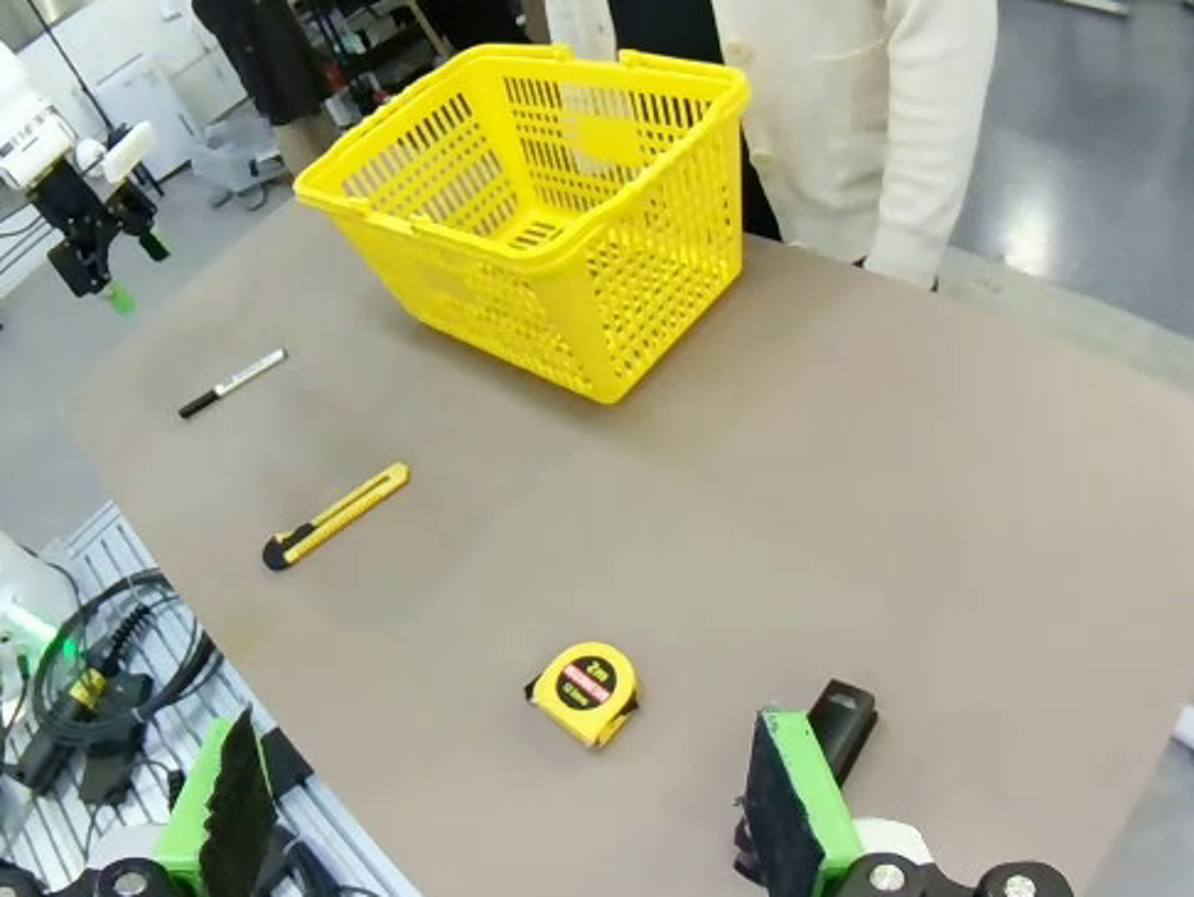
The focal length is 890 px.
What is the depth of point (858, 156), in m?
0.74
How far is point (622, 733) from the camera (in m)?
0.53
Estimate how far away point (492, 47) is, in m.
0.82
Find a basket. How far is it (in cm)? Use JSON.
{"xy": [541, 200], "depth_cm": 91.3}
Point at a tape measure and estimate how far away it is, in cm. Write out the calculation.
Position in the image: (585, 689)
Opposite edges: (559, 722), (623, 657)
Size in pixels = √((623 − 559)² + (722 − 657)²) = 91 px
Real size ≈ 5.6 cm
Distance = focal length × real size / size in pixels = 890 × 5.6 / 91 = 54.8 cm
